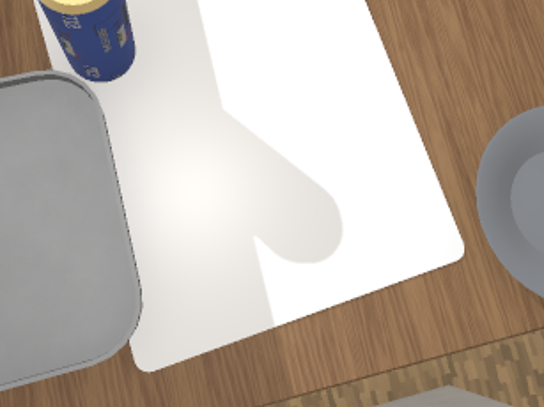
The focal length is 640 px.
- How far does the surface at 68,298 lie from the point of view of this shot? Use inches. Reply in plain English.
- The surface at 68,298 sits about 18.3 inches away.
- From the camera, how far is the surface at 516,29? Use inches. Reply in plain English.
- The depth is 21.6 inches.
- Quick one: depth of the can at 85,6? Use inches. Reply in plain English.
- I'd estimate 14.3 inches.
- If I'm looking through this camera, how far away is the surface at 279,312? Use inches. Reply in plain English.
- The camera is 19.2 inches from the surface at 279,312.
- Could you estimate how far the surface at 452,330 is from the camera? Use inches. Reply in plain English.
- 19.8 inches, roughly.
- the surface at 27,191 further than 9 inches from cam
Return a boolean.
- True
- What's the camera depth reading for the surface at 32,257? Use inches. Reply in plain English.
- Maybe 18.4 inches.
